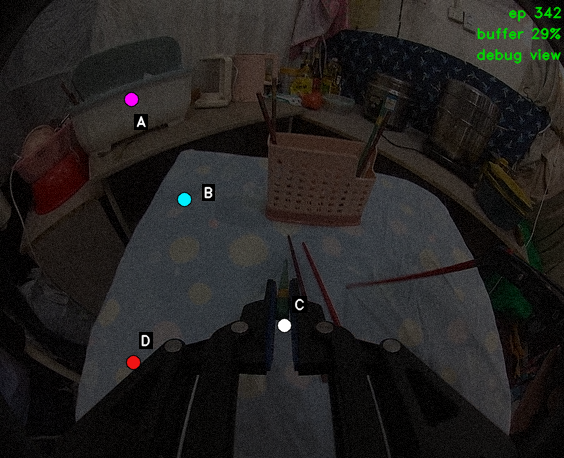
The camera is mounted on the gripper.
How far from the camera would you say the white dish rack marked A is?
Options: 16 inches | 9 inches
16 inches
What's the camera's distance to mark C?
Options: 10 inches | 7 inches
10 inches
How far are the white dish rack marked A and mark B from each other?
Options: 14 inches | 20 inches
14 inches
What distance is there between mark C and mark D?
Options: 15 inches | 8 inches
8 inches
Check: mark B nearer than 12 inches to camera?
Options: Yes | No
No
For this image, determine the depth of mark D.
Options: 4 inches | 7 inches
7 inches
